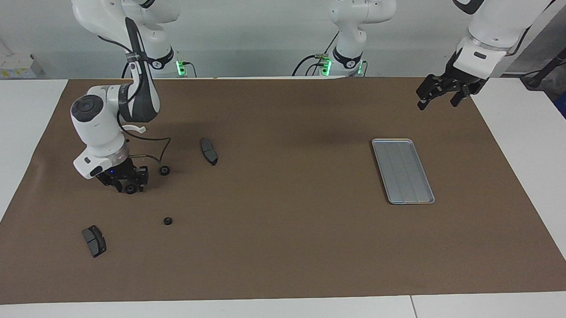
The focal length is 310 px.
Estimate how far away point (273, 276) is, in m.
0.812
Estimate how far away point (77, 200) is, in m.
0.925
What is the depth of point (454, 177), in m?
0.996
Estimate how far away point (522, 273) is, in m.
0.834
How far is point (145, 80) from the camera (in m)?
0.763
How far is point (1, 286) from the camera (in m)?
0.781
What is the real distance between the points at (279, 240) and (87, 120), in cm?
57.8
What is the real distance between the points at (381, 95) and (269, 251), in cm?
74.3
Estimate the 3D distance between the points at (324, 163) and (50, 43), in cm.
173.5
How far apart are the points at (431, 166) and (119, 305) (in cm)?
100.5
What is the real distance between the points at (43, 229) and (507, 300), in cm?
126.1
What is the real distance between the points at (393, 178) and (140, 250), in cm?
78.7
